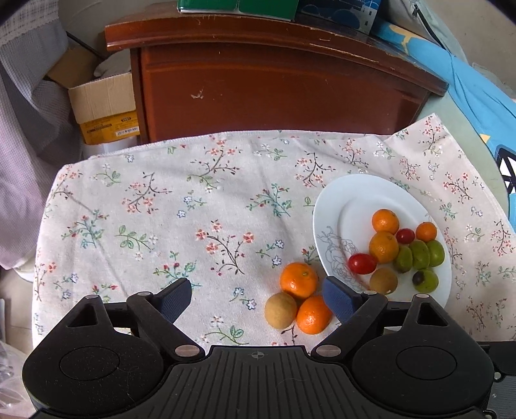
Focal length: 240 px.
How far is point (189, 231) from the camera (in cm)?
22.5
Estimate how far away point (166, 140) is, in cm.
27.9
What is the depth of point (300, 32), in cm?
18.5
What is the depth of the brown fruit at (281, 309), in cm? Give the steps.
Real span ≈ 2.9 cm
Endpoints: (269, 324), (292, 296)
Apparent span = sqrt((292 - 269)^2 + (324 - 296)^2) = 36 px
Depth = focal length * real span / apparent span = 240 * 2.9 / 36 = 19.3 cm
